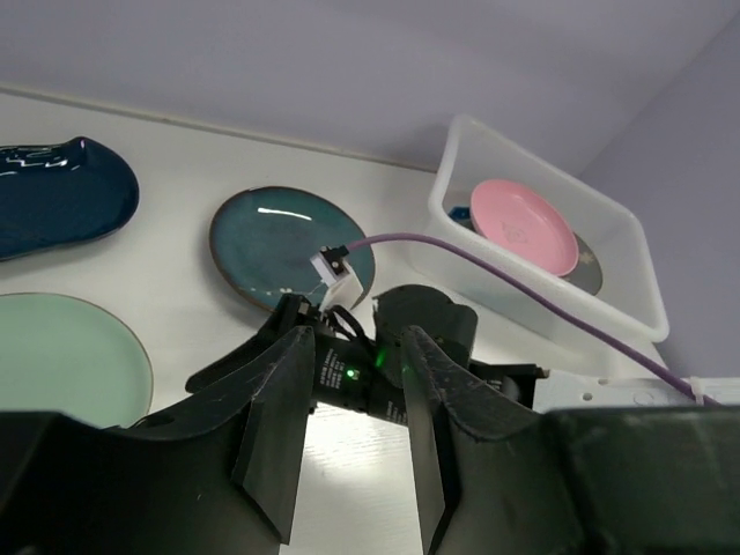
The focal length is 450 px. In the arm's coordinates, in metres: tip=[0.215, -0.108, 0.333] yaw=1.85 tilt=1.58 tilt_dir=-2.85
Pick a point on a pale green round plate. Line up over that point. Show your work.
Pale green round plate: pixel (73, 359)
Where the gripper would land: (219, 531)
Error right in the picture ≈ -0.159 m
Error up in the picture ≈ 0.126 m
Picture right, in the arm's axes = (cos(yaw), sin(yaw)) = (cos(1.85), sin(1.85)) = (-0.276, 0.961)
Picture up, in the arm's axes = (-sin(yaw), cos(yaw)) = (-0.961, -0.276)
Move = error right · picture right + error up · picture up = -0.159 · (-0.276, 0.961) + 0.126 · (-0.961, -0.276) = (-0.077, -0.188) m
New position = tip + move = (0.215, -0.108) + (-0.077, -0.188) = (0.138, -0.296) m
Length of the move = √((-0.077)² + (-0.188)²) = 0.203 m
Lined up already (within 0.02 m)? 0.203 ≥ 0.02, so no
